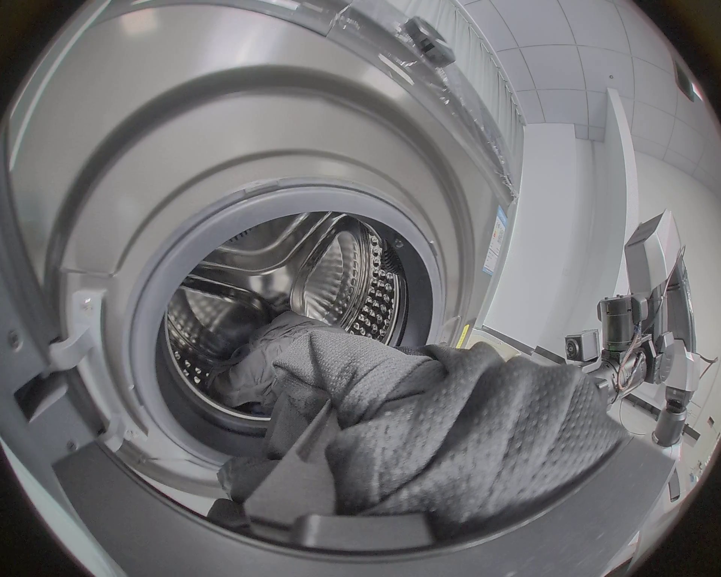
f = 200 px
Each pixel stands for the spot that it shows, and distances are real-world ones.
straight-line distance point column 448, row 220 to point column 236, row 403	0.37 metres.
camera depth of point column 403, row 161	0.14 metres.
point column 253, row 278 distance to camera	0.36 metres.
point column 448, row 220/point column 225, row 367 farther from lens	Point column 225, row 367.
